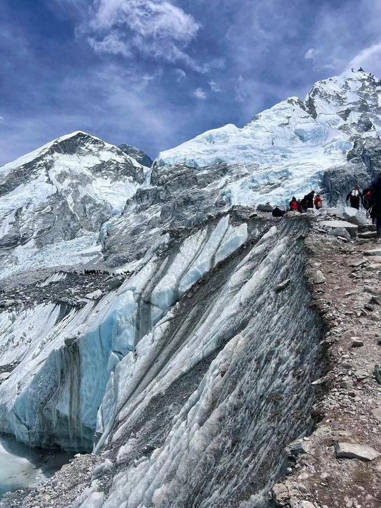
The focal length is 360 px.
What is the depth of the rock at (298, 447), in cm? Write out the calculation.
Edge pixels: (286, 448), (307, 448)
Actual size ≈ 24.2 cm
Apparent size = 307 - 286 = 21 px
Distance = focal length × actual size / apparent size = 360 × 24.2 / 21 = 414.9 cm
